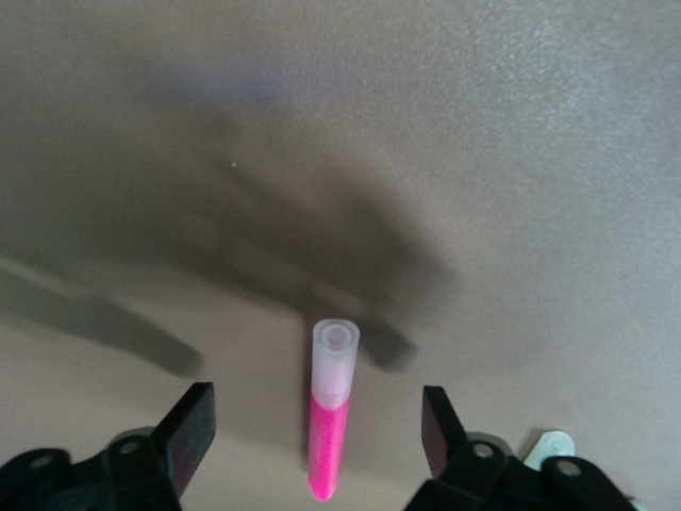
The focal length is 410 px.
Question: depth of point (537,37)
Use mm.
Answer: 82 mm

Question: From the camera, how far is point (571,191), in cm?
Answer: 10.6 cm

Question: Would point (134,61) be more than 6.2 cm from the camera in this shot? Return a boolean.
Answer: True

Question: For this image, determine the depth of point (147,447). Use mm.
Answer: 110 mm

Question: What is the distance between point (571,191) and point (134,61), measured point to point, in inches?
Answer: 4.2 in

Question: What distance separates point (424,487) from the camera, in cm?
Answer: 8.8 cm

